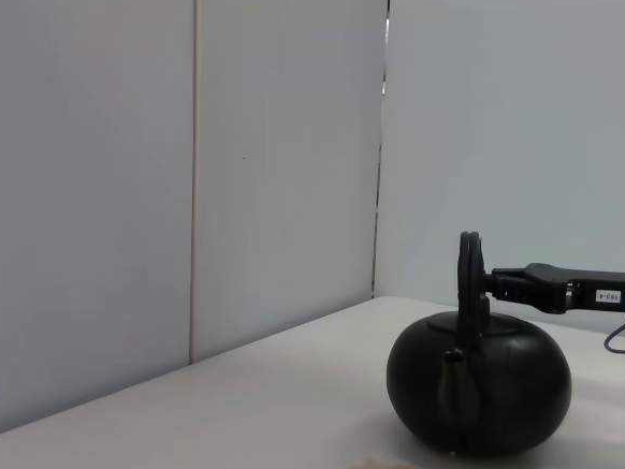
[request] Determine whether the point at 230,394 is positioned at a distance of less than 9.8 inches from the camera. Answer yes or no.
[reply] no
[request] What depth would a depth sensor at the camera report for the point at 72,324? Answer in a sentence.
[reply] The point at 72,324 lies at roughly 21.5 inches from the camera.
[request] quick check: the point at 280,324 or the point at 134,379 closer to cam? Answer in a sentence.
[reply] From the camera's viewpoint, the closer of the point at 280,324 and the point at 134,379 is the point at 134,379.
[request] how far apart the point at 72,324 and the point at 132,58
Answer in a sentence.
[reply] The point at 132,58 lies at a distance from the point at 72,324 of about 9.1 inches.
[request] For this image, determine the depth of the point at 132,58. Answer in a sentence.
[reply] The range from the camera to the point at 132,58 is 22.2 inches.
[request] In the actual world, the point at 449,319 is how far from the point at 274,258? Answer in a sentence.
[reply] From the point at 449,319 to the point at 274,258 it is 12.5 inches.
[request] How much distance separates the camera from the point at 274,258? Answer in a sentence.
[reply] The point at 274,258 is at a depth of 30.3 inches.
